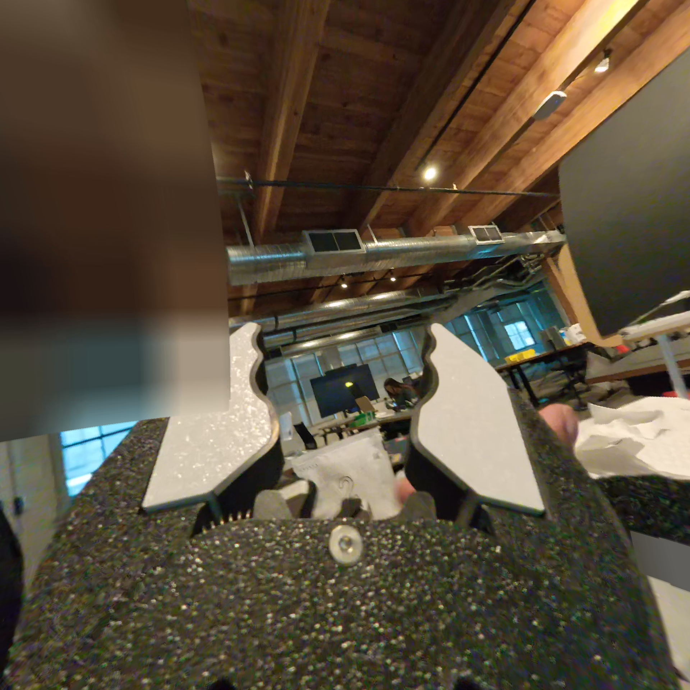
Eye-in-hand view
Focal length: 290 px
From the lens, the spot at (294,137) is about 2.24 metres away.
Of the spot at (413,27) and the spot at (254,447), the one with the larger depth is the spot at (413,27).
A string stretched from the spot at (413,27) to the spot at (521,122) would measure 1.55 metres.
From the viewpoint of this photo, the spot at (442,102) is 2.43 metres away.
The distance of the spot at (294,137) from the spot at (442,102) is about 1.30 metres.
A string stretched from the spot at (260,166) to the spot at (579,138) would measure 3.82 metres.
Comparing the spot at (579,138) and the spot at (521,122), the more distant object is the spot at (579,138).
